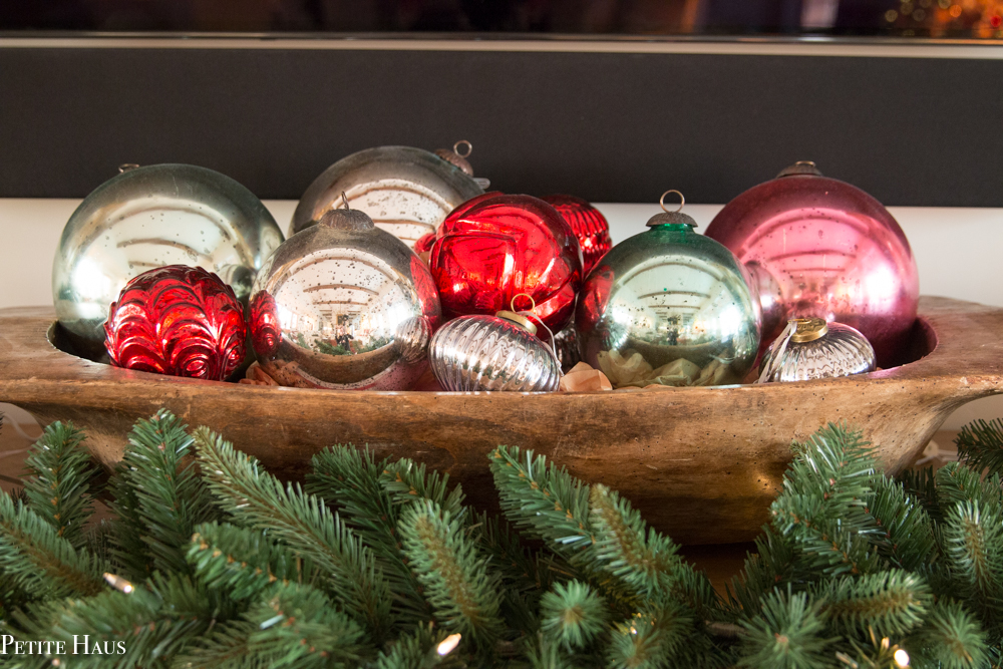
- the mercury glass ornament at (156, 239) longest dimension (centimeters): 14.2
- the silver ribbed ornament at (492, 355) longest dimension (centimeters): 6.9
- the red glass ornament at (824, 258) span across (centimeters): 13.8
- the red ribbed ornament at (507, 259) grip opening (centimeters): 9.0
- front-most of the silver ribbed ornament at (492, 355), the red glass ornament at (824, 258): silver ribbed ornament
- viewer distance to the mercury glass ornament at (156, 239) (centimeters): 56.4
